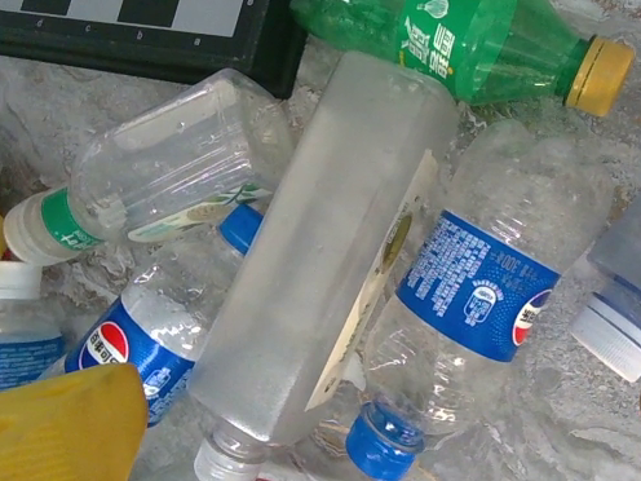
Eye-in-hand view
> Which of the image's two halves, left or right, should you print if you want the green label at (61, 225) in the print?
left
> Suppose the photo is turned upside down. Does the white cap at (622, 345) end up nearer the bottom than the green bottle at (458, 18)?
no
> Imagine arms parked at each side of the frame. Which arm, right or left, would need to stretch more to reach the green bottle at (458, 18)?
left
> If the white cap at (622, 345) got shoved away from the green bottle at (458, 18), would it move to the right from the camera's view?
yes
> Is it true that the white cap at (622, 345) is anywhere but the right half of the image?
no
